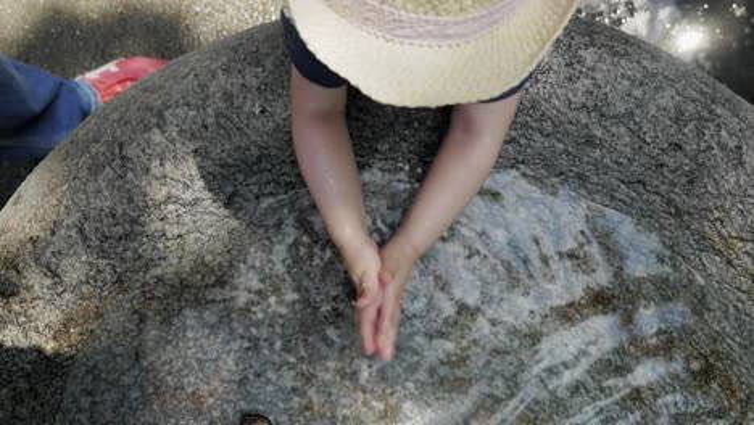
### Distance, the navy blue shirt near 332,76 to the red shoe near 121,74 in feet? Number only.
2.2

### Distance, the spot at 421,303 to the spot at 651,214 in feet? Number only.
0.8

### Distance, the spot at 534,271 to the spot at 545,0 in feet? Number only.
1.1

### Given the spot at 545,0 and the red shoe near 121,74, return the one farther from the camera.
red shoe near 121,74

### How far does the navy blue shirt near 332,76 lie from the point of view of this shot in feet? Number only.
4.4

### I'm checking: the spot at 534,271 further than 2.2ft from the camera? Answer yes or no.
yes

### How far does the spot at 421,303 lie from the point of view of this shot in feet? Number only.
4.6

